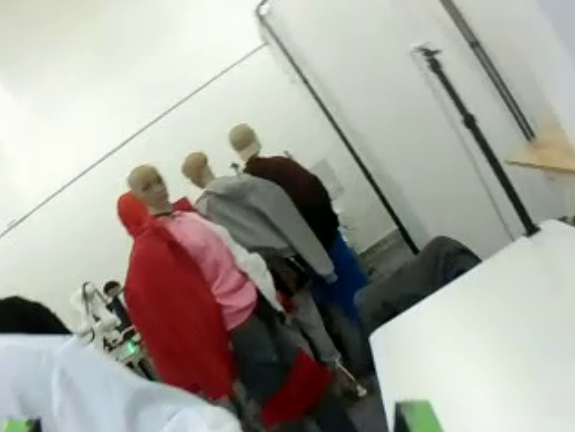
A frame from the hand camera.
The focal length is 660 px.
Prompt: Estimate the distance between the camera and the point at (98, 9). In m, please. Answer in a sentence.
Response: The depth is 5.60 m.

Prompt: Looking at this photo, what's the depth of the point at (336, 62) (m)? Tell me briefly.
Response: Maybe 3.58 m.

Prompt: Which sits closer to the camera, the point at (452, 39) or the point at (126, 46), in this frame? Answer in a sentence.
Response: The nearer one is the point at (452, 39).

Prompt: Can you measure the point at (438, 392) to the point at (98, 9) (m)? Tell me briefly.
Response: Just about 5.34 m.

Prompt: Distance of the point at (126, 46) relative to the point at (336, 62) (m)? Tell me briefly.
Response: About 2.78 m, straight-line.

